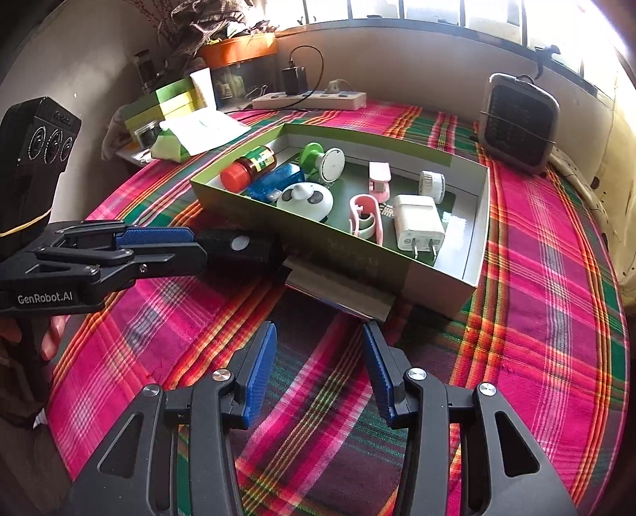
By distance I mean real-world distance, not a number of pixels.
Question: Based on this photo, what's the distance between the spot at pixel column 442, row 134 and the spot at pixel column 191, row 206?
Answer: 0.371m

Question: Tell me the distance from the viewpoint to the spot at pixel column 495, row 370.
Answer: 0.104m

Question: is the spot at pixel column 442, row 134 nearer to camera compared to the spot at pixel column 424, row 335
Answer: no

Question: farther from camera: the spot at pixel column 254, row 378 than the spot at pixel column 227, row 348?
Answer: no

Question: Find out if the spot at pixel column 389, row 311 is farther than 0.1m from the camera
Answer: yes

